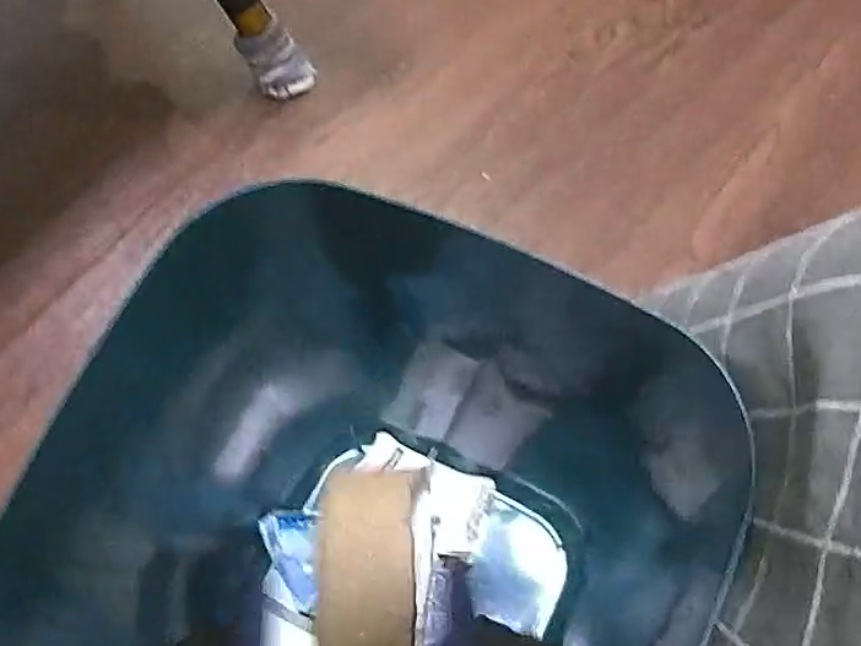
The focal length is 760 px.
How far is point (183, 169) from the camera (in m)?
0.633
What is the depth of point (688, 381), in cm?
23.5
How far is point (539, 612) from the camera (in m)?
0.461
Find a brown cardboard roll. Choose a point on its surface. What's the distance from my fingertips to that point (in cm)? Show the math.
Where the fingertips would meet: at (360, 587), depth ≈ 12.9 cm
Brown cardboard roll: at (367, 573), depth ≈ 10.9 cm
Ahead = object depth - fingertip depth = 10.9 - 12.9 = -2.0 cm
Right of the fingertips ≈ 0.1 cm
Down from the fingertips ≈ -0.8 cm
Total distance = sqrt(ahead^2 + right^2 + down^2) = sqrt((-2.0)^2 + 0.1^2 + (-0.8)^2) = 2.2 cm
